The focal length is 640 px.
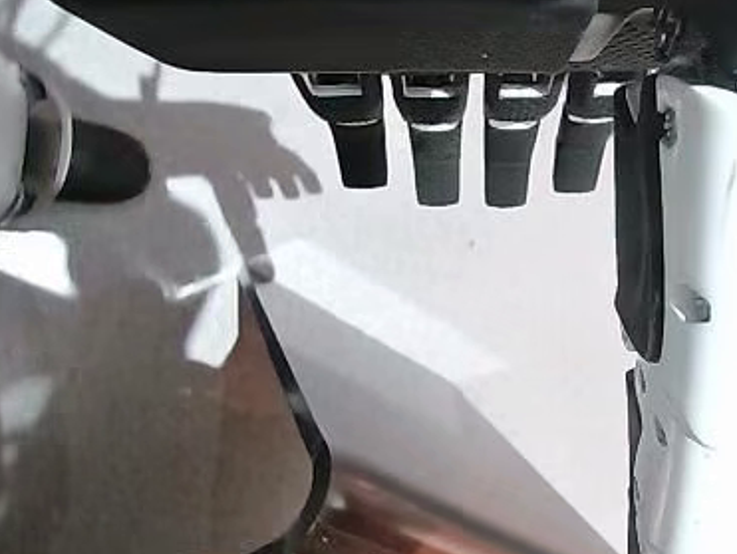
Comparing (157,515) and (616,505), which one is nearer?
(157,515)

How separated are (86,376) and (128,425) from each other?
0.052 metres

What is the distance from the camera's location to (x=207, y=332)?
1.928 feet

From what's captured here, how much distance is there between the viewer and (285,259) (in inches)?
24.17

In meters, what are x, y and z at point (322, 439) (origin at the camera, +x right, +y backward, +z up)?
(-0.019, -0.289, -0.070)

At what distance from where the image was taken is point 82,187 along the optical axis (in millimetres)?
522

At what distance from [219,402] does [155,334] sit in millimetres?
80

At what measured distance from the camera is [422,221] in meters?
0.675

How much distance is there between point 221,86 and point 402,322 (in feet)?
0.927

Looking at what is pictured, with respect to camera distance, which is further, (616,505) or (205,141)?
(616,505)

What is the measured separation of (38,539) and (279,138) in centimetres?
36.7

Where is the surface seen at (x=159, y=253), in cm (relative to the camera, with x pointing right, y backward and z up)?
(-16.9, -56.8, 2.1)

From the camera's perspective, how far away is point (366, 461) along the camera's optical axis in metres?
0.287

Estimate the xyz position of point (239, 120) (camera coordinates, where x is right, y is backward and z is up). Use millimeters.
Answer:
(-111, -587, 139)

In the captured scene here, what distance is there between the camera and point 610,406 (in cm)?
80.8

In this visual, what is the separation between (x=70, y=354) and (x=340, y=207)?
0.252 metres

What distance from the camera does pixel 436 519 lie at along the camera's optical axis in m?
0.280

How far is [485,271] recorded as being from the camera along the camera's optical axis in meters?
0.714

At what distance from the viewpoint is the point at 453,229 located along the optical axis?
0.693m

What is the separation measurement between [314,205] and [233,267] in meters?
0.093
